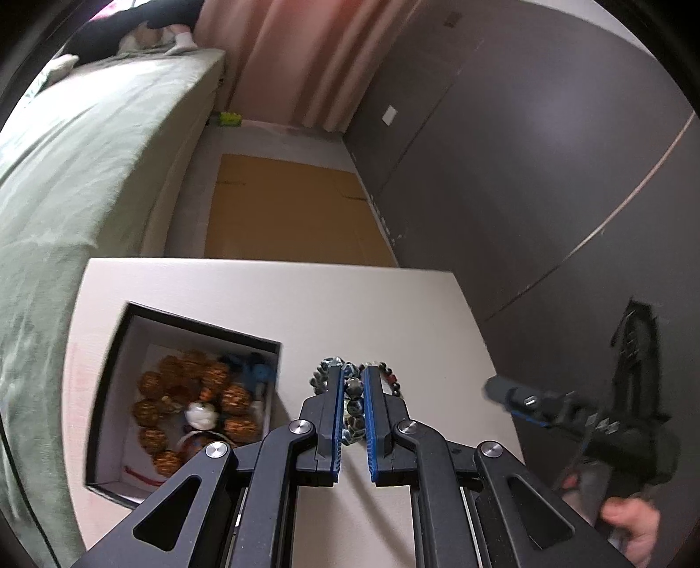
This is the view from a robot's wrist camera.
Give me the range from the camera to the surface at <178, 347>. No need to be exact.

The surface at <178, 347> has a depth from the camera of 148 millimeters.

Locate the white table with one point.

<271, 298>

